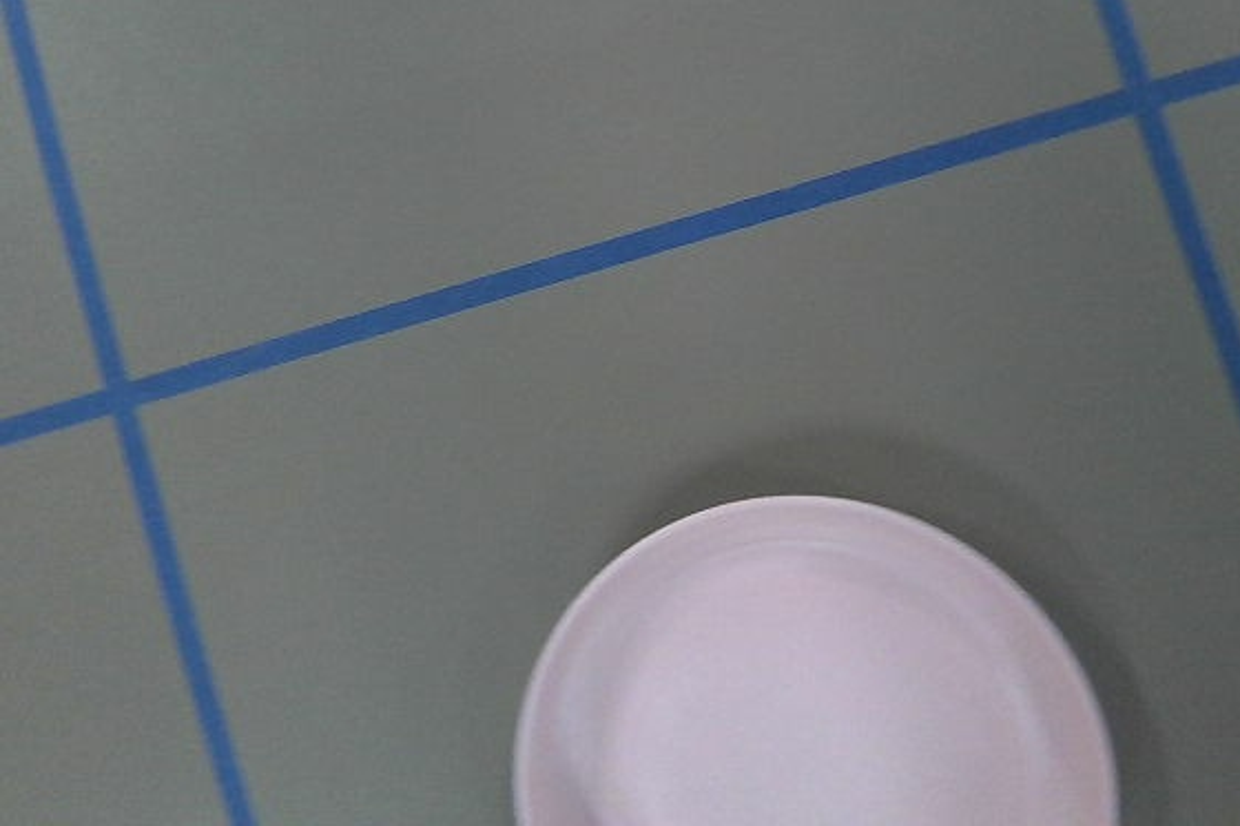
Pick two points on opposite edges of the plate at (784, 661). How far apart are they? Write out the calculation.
Physical size ≈ 18.6 cm
Edge pixels: (539, 661), (1075, 661)
Size in pixels = 1075 - 539 = 536 px
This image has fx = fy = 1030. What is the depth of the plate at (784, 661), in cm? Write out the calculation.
Distance = focal length * physical size / size in pixels = 1030 * 18.6 / 536 = 35.7 cm
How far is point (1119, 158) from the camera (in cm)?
37.8
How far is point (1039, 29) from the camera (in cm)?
38.2
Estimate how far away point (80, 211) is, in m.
0.410
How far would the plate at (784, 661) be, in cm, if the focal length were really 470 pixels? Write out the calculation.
Distance = focal length * physical size / size in pixels = 470 * 18.6 / 536 = 16.3 cm
